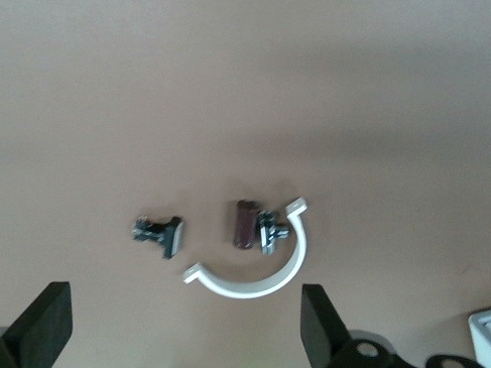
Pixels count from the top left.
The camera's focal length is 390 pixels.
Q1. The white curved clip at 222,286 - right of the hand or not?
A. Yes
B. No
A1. A. Yes

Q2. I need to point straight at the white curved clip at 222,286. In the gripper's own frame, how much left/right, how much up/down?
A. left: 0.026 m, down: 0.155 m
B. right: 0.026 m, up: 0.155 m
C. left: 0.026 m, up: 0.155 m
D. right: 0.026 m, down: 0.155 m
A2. D. right: 0.026 m, down: 0.155 m

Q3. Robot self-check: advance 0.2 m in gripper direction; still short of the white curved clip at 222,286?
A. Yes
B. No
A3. A. Yes

